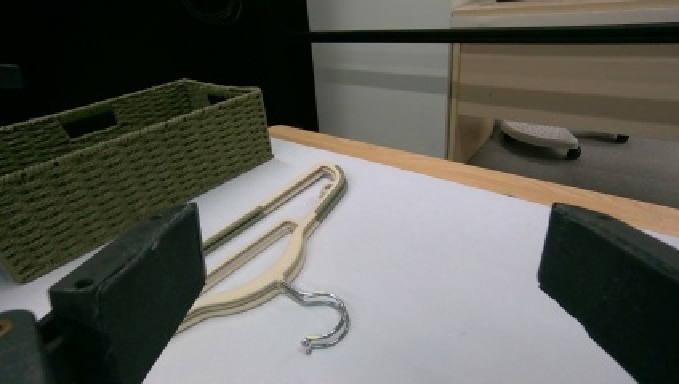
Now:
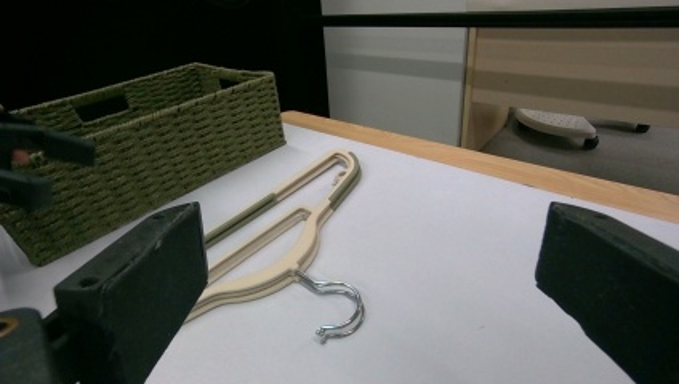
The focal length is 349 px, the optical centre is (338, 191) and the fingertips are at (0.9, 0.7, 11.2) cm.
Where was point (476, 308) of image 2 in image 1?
[459, 315]
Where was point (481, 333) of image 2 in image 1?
[464, 339]
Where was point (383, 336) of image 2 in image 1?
[368, 345]
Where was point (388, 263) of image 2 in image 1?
[373, 273]
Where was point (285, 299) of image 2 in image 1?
[271, 311]
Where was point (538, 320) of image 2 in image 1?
[521, 326]
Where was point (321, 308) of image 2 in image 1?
[306, 318]
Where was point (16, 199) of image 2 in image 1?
[1, 216]
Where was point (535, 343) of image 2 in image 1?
[518, 347]
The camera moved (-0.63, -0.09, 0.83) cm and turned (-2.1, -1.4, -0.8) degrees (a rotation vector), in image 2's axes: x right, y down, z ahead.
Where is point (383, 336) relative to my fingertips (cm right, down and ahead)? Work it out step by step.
Match in image 1: (368, 345)
Lens distortion: small
Without the rotation = (368, 345) rotated by (2.1, 1.4, 0.8) degrees = (374, 331)
Disparity in x = 374 - 383 = -9 px, too small to triangulate
Estimated depth ~ 27.2 cm
Right of the camera = (x - centre x) * depth / focal length = (383 - 338) * 27.2 / 349 = 3.5 cm
Down from the camera = (y - centre y) * depth / focal length = (336 - 191) * 27.2 / 349 = 11.3 cm
From the fingertips = (right, down, depth) - fingertips = (3.5, 11.3, 27.2) - (0.9, 0.7, 11.2) = (2.6, 10.6, 16.0) cm
Would closing now pinch that exact spot? no
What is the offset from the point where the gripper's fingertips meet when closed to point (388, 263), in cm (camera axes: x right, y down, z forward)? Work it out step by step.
Match in image 1: (373, 273)
Lens distortion: small
Without the rotation = (373, 273) rotated by (2.1, 1.4, 0.8) degrees = (380, 260)
Disparity in x = 380 - 388 = -8 px, too small to triangulate
Estimated depth ~ 33.9 cm
Right of the camera = (x - centre x) * depth / focal length = (388 - 338) * 33.9 / 349 = 4.9 cm
Down from the camera = (y - centre y) * depth / focal length = (263 - 191) * 33.9 / 349 = 7.0 cm
From the fingertips = (right, down, depth) - fingertips = (4.9, 7.0, 33.9) - (0.9, 0.7, 11.2) = (4.0, 6.3, 22.7) cm
Would closing now pinch that exact spot? no
